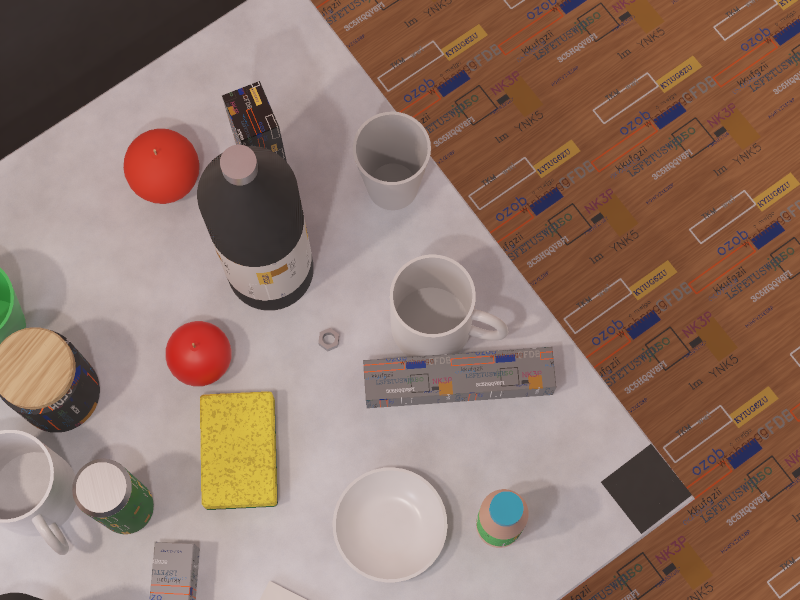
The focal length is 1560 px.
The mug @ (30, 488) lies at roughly 151 cm from the camera.
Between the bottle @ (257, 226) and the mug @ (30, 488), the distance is 39 cm.
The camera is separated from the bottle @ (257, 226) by 133 cm.
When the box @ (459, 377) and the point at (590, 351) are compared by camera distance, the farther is the point at (590, 351).
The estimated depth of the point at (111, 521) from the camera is 141 cm.
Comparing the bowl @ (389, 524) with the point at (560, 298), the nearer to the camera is the bowl @ (389, 524).
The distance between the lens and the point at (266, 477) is 149 cm.
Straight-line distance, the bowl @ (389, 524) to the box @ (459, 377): 16 cm.
